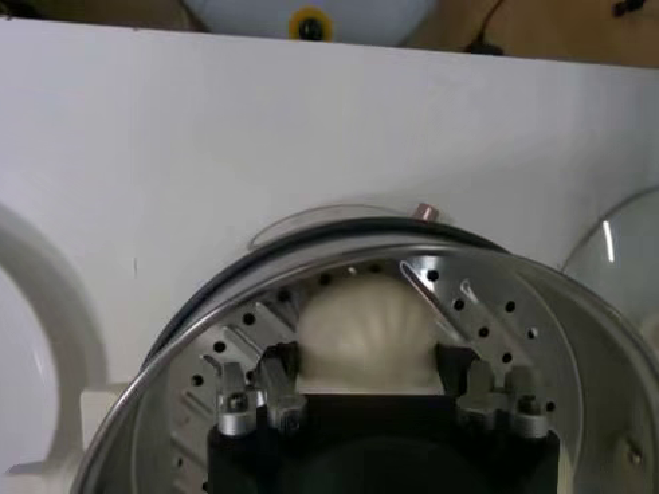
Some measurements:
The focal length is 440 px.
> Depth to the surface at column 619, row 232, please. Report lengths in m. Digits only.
0.421
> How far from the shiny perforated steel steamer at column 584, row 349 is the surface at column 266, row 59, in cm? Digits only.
31.3
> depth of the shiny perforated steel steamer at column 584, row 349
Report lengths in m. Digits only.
0.259
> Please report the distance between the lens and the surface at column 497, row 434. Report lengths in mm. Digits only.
144
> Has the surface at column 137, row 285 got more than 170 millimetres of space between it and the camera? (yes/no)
Yes
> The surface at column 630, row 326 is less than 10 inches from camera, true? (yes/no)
Yes
